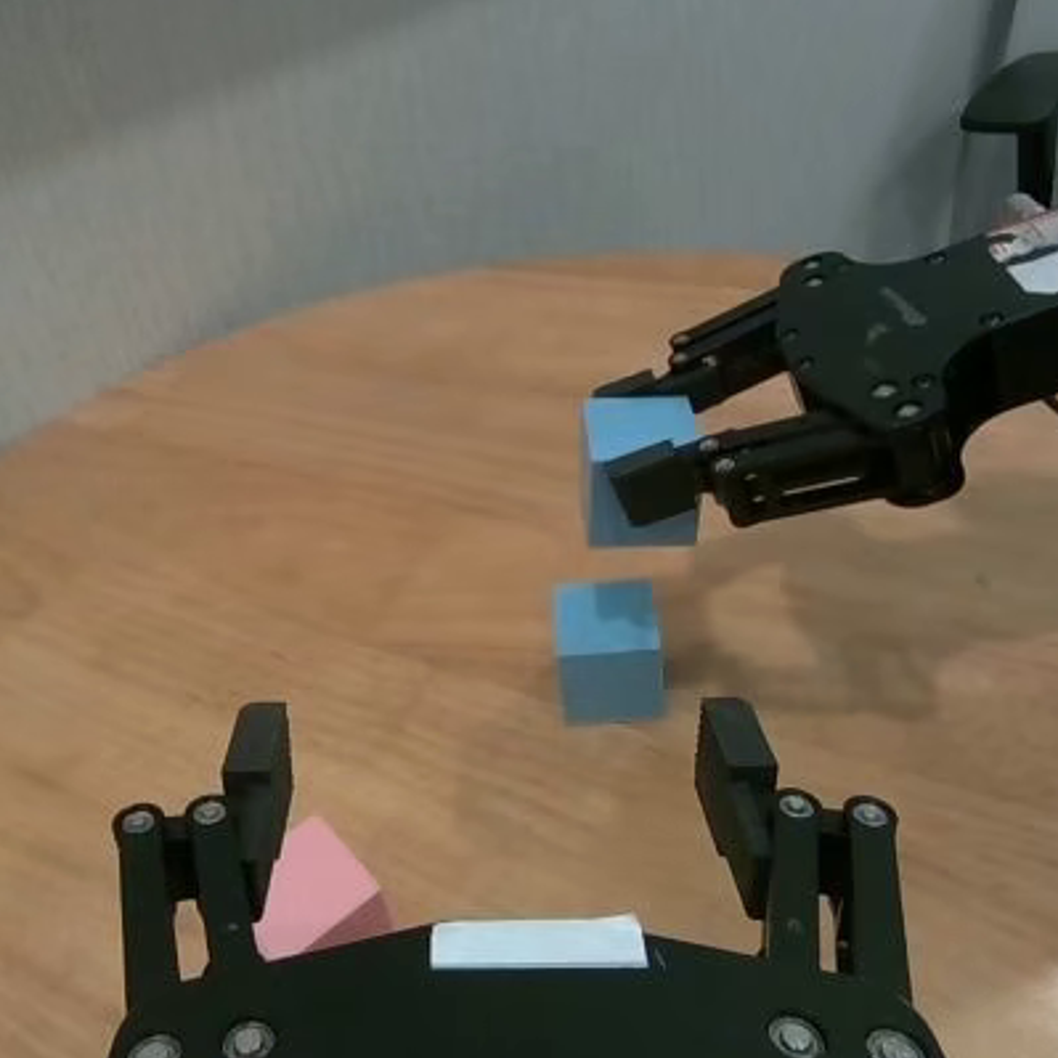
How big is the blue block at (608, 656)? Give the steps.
Actual span ≈ 4.0 cm
Opposite edges: (604, 584), (613, 719)
Span in pixels = √((613 − 604)² + (719 − 584)²) = 135 px
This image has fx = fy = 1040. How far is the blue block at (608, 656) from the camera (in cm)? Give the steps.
Distance = focal length × actual span ÷ span in pixels = 1040 × 4.0 ÷ 135 = 30.8 cm
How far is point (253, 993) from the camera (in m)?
0.102
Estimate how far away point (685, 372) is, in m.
0.297
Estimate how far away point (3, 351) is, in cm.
50.4
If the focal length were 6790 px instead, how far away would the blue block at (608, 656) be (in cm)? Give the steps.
Distance = focal length × actual span ÷ span in pixels = 6790 × 4.0 ÷ 135 = 201.2 cm
